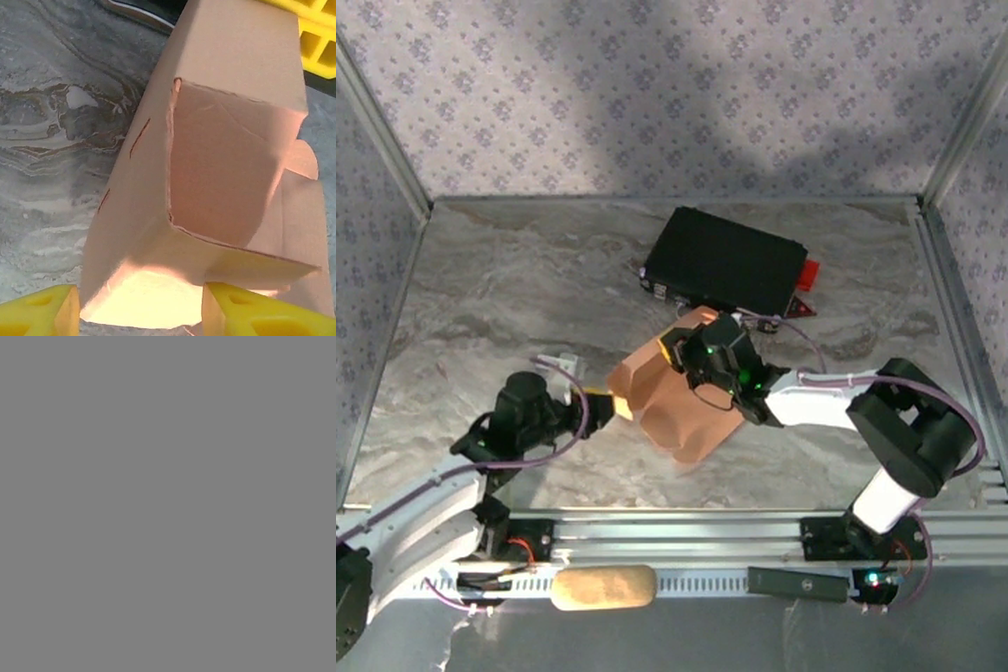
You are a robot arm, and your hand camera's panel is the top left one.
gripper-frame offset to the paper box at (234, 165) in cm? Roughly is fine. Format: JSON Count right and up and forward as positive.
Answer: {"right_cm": 3, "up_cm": 3, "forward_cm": 2}
